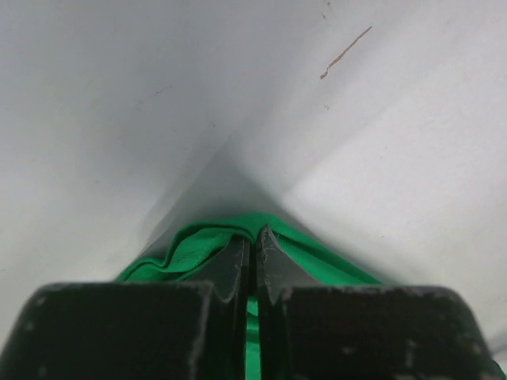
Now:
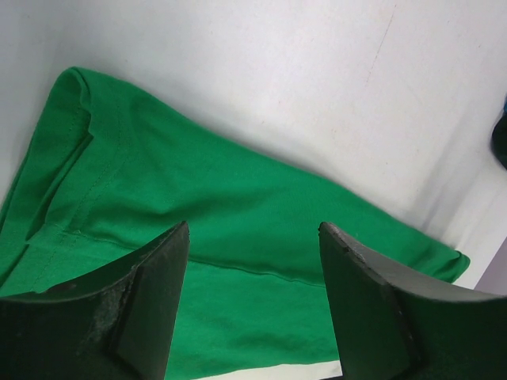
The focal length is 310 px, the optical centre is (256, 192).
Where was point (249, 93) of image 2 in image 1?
[382, 215]
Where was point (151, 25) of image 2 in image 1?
[325, 149]
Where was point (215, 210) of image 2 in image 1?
hidden
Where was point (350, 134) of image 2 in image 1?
[456, 258]
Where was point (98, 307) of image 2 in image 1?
on the gripper
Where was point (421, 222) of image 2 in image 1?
hidden
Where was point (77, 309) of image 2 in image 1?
on the gripper
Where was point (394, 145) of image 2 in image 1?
[492, 271]
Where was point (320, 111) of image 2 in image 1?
[440, 236]
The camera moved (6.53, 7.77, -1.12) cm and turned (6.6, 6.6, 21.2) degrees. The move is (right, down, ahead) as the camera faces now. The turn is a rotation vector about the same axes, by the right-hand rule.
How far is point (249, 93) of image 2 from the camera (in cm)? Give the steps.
Match in image 1: (382, 215)
Lens distortion: small
With the camera's turn undone = (382, 215) rotated by (-6.6, -6.6, -21.2) degrees = (350, 209)
Disparity in y = 209 − 93 = 116 px
Pixels from centre = 209 − 192 = 17 px
Depth = (focal length × move down − pixels from centre × move ahead) ÷ disparity = (310 × 7.77 − 17 × (-1.12)) ÷ 116 = (2408.7 − (-19.04)) ÷ 116 = 2427.74 ÷ 116 = 20.9 cm
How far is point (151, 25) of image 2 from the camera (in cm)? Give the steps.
Match in image 1: (325, 149)
Lens distortion: small
With the camera's turn undone = (325, 149) rotated by (-6.6, -6.6, -21.2) degrees = (275, 170)
Disparity in y = 170 − 25 = 145 px
Pixels from centre = 170 − 192 = -22 px
Depth = (focal length × move down − pixels from centre × move ahead) ÷ disparity = (310 × 7.77 − (-22) × (-1.12)) ÷ 145 = (2408.7 − 24.64) ÷ 145 = 2384.06 ÷ 145 = 16.4 cm
